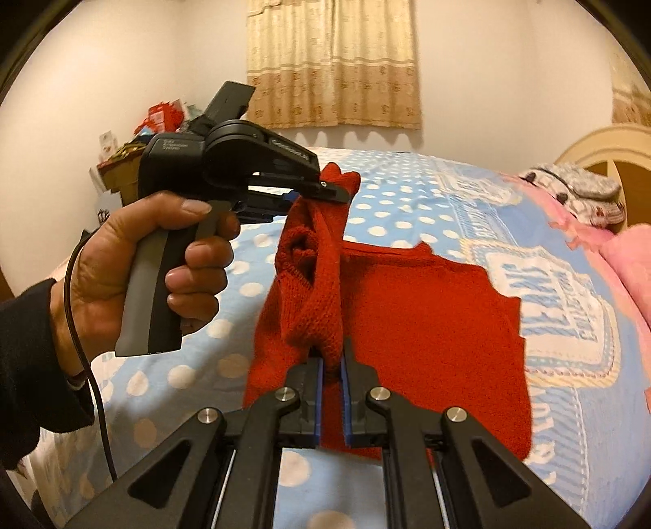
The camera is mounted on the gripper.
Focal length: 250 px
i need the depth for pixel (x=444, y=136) about 1587 millimeters
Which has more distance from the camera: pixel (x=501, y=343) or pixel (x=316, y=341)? pixel (x=501, y=343)
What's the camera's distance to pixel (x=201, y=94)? about 1799 millimeters
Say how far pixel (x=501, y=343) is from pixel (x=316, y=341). about 195 millimeters
